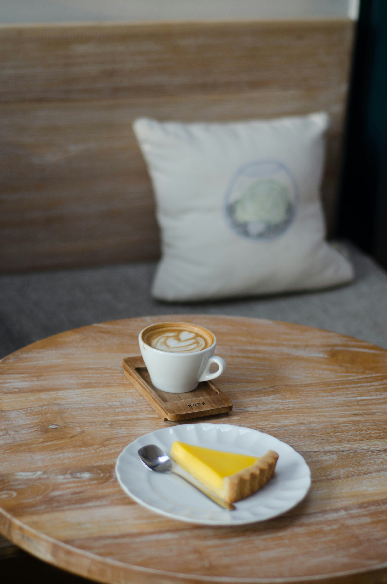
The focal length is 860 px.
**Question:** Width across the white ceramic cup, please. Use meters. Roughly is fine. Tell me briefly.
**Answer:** About 0.10 meters across.

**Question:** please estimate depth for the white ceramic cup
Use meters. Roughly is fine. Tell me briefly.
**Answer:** 1.05 meters.

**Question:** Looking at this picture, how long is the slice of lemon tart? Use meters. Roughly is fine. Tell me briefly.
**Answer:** 0.11 meters.

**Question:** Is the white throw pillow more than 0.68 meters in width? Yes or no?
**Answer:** No.

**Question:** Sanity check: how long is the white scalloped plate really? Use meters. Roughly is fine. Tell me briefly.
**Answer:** around 0.20 meters

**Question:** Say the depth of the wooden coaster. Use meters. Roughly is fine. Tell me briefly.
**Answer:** Approximately 1.05 meters.

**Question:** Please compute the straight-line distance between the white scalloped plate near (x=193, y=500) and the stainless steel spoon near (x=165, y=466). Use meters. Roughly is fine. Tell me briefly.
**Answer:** Roughly 0.06 meters in a straight line.

